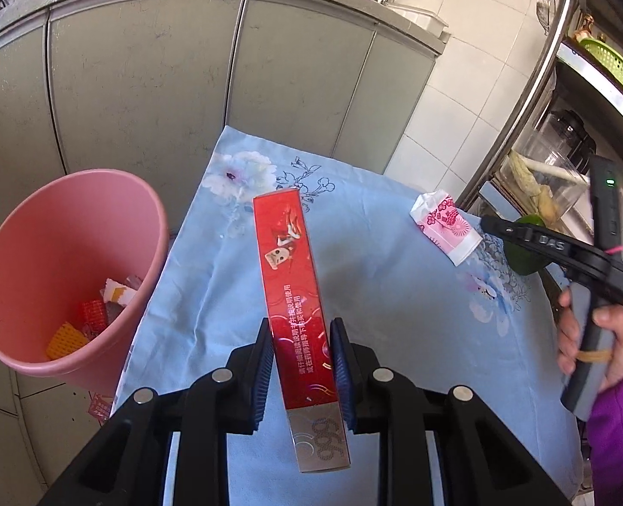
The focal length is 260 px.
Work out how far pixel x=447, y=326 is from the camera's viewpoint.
22.2 cm
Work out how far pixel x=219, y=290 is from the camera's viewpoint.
18.2 cm
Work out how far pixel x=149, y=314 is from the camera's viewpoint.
14.5 cm
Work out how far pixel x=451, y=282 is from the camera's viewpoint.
26.2 cm
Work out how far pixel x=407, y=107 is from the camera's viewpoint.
89.3 cm
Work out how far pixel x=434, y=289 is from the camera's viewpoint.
24.7 cm
